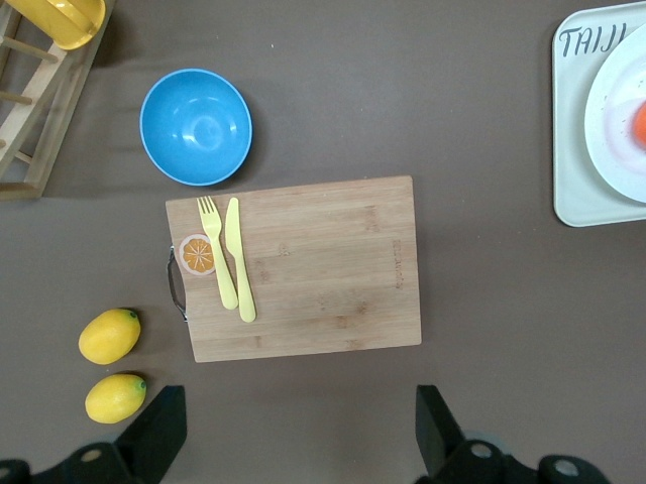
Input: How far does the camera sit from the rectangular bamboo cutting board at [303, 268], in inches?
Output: The rectangular bamboo cutting board at [303, 268] sits about 21.2 in away.
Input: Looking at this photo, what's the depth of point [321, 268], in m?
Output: Its depth is about 0.537 m.
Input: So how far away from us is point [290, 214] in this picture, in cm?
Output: Point [290, 214] sits about 52.4 cm away.
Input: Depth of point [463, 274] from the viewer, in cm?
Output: I'd estimate 54.6 cm.
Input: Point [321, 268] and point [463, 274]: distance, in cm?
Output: My estimate is 19.9 cm.
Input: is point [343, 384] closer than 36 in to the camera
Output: yes
